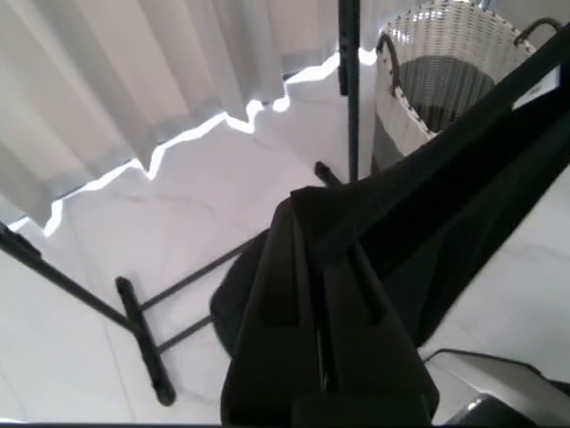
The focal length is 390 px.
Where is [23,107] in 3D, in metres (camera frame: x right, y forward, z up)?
(-0.762, 1.089, 0.310)

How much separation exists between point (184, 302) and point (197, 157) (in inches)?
22.01

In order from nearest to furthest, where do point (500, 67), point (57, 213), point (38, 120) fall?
1. point (500, 67)
2. point (38, 120)
3. point (57, 213)

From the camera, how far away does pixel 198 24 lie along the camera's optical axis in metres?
1.19

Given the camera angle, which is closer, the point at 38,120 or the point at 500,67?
the point at 500,67

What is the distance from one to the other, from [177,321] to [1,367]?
51.4cm

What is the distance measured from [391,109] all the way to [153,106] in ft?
2.77

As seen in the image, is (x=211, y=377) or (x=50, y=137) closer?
(x=211, y=377)

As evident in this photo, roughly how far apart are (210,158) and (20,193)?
0.63m

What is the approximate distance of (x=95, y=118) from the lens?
1.23 meters

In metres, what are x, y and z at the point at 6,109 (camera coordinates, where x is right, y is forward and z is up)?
(-0.797, 1.070, 0.298)

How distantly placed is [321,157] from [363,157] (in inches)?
5.66

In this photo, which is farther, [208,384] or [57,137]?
[57,137]

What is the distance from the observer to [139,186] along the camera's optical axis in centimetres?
136.5

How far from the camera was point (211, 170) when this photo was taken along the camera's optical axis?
4.477 feet

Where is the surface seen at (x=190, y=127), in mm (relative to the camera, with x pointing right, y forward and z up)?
(-359, 1460, 328)

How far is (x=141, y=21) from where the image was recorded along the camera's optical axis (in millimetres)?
1103

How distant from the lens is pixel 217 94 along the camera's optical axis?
1.43 meters

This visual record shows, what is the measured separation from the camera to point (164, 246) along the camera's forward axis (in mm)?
1212

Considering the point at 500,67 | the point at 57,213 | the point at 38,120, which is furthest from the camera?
the point at 57,213

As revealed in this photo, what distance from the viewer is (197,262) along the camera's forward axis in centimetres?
116.7

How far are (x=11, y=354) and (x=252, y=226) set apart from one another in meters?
0.79

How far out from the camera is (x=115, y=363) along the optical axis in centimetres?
101.8
